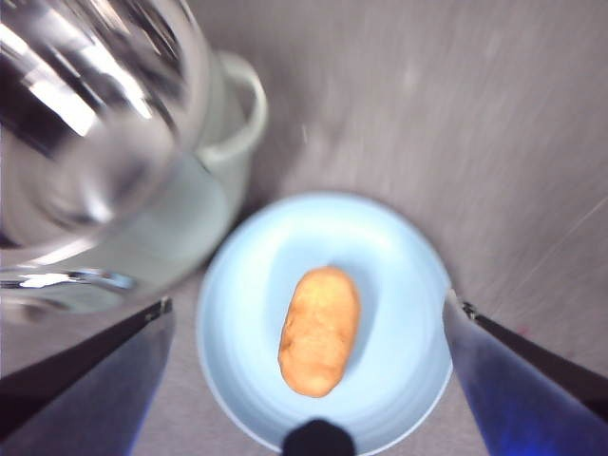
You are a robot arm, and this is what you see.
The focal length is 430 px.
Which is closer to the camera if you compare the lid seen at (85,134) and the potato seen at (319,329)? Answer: potato
